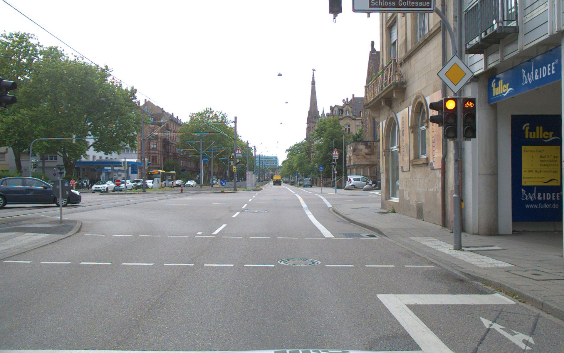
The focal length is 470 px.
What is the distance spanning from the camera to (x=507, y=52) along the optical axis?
1058 cm

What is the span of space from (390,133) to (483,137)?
8793 millimetres

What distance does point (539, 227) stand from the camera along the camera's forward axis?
12695 mm

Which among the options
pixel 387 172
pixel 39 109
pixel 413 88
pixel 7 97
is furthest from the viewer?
pixel 39 109

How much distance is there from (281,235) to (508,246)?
18.0 ft

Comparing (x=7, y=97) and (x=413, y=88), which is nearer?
(x=7, y=97)

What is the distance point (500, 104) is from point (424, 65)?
3.72m

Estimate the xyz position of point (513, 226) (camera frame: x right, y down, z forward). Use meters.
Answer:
(6.08, 1.34, 12.68)

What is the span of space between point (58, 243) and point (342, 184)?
61.3 metres

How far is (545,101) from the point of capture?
12314 millimetres

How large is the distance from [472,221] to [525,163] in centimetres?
199

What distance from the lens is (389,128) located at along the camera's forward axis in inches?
821

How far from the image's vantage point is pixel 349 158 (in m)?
77.0

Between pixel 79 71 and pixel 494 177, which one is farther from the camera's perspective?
pixel 79 71

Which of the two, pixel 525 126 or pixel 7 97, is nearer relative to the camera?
pixel 7 97

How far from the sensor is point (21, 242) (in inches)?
408

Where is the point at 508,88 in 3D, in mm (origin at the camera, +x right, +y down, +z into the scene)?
(5221, -1909, 11185)

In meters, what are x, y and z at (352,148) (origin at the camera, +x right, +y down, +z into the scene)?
(10.09, -3.71, 72.36)

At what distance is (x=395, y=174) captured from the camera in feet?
69.0

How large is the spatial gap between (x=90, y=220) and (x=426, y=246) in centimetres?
1154

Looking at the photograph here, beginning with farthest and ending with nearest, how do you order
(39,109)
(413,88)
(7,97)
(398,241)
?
(39,109)
(413,88)
(398,241)
(7,97)

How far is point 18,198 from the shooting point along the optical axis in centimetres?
2240

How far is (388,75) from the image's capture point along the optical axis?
1854cm
